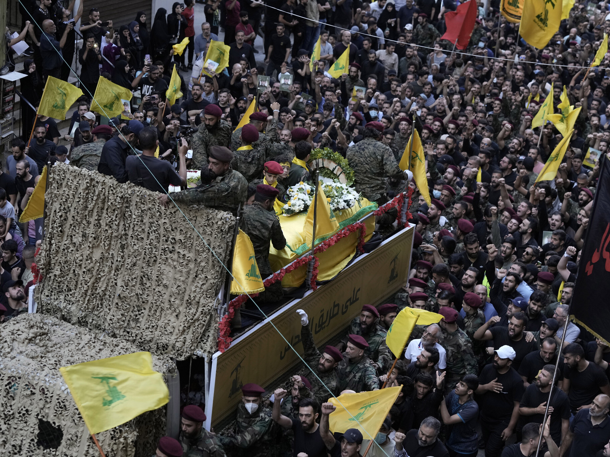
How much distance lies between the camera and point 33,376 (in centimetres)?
819

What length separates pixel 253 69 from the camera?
789 inches

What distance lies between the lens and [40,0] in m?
18.0

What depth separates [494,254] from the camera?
1303 cm

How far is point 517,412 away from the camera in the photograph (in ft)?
32.6

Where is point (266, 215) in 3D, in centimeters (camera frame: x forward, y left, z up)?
(966, 46, 16)

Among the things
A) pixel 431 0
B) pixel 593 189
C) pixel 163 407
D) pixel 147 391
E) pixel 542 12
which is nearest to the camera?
pixel 147 391

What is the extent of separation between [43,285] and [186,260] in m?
2.20

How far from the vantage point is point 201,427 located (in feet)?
27.6

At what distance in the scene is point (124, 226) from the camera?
9217 millimetres

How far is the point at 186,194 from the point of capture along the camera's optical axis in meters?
8.72

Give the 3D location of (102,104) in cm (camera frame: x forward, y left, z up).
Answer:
(1540, 392, 240)

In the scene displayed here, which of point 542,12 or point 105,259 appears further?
point 542,12

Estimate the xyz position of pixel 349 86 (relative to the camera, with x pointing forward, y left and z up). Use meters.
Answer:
(21.16, -1.18, 3.76)

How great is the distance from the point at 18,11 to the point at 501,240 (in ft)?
41.4

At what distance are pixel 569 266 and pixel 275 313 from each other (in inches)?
206

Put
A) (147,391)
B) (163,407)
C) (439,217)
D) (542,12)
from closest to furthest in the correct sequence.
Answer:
(147,391) < (163,407) < (439,217) < (542,12)

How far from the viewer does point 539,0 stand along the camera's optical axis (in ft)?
66.9

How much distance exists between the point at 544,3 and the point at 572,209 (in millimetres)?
7275

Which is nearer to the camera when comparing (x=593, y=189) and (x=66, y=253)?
(x=66, y=253)

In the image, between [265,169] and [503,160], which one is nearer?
[265,169]

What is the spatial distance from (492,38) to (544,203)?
13.6 metres

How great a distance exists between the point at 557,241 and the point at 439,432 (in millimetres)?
5264
